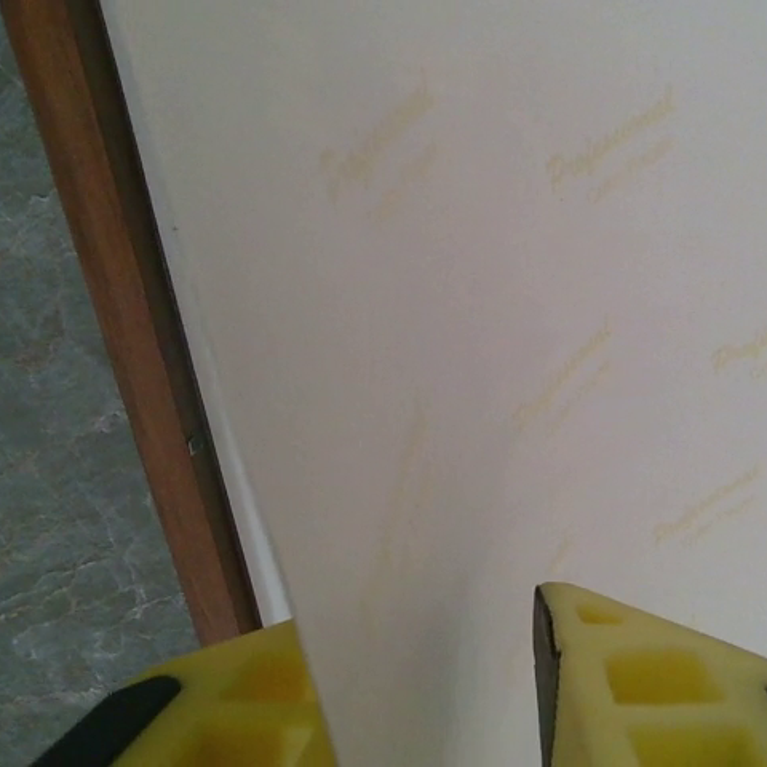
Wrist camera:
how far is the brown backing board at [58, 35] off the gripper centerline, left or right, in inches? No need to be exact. left: 4 inches
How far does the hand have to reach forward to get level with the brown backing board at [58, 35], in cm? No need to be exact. 8 centimeters
